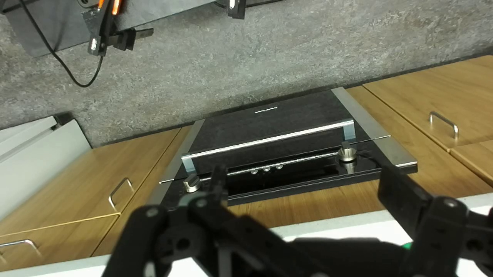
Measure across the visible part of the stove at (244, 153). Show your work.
Real size ≈ 59.3 cm
Edges: (166, 168), (383, 128)
Size in the image = sqrt((383 - 166)^2 + (168 - 128)^2) = 221 px
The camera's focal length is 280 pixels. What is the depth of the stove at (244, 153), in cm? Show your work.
Depth = focal length * real size / size in the image = 280 * 59.3 / 221 = 75.1 cm
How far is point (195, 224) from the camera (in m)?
0.11
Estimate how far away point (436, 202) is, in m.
0.12
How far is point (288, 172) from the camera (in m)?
0.65
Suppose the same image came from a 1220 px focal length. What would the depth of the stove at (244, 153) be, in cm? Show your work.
Depth = focal length * real size / size in the image = 1220 * 59.3 / 221 = 327.4 cm
